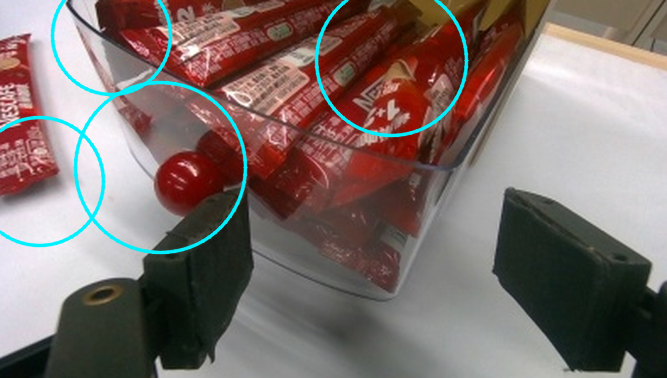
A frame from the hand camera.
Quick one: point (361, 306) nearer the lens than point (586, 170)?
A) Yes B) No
A) Yes

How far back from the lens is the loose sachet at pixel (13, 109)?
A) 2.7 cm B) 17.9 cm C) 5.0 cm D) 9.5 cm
B) 17.9 cm

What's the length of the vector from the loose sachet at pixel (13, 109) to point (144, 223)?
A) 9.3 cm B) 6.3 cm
A) 9.3 cm

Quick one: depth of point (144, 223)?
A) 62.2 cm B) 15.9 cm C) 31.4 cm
B) 15.9 cm

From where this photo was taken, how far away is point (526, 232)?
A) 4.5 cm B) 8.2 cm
B) 8.2 cm

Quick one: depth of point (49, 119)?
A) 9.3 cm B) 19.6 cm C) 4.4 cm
B) 19.6 cm

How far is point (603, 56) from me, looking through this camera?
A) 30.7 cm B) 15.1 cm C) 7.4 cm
A) 30.7 cm

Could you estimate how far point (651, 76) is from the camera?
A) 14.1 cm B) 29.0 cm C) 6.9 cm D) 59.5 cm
B) 29.0 cm

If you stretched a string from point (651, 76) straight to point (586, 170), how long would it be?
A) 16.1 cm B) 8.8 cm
A) 16.1 cm

